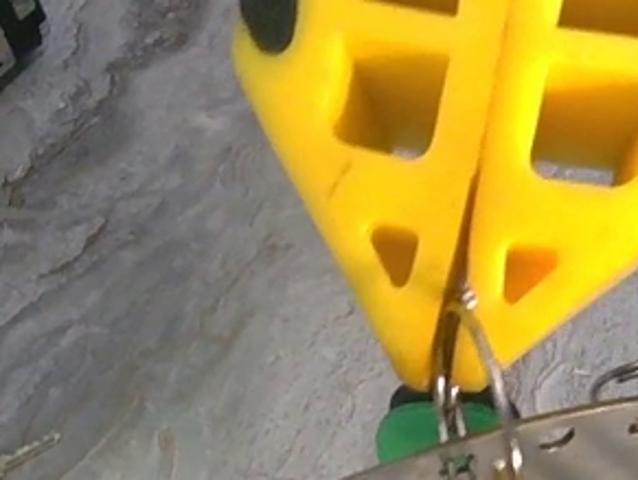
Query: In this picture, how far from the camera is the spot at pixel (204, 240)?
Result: approximately 37.3 cm
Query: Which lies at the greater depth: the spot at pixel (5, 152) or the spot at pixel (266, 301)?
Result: the spot at pixel (5, 152)
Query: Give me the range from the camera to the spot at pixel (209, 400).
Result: approximately 31.2 cm
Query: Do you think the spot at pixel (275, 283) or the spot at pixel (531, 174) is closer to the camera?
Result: the spot at pixel (531, 174)
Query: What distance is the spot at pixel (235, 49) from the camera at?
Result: approximately 8.5 cm
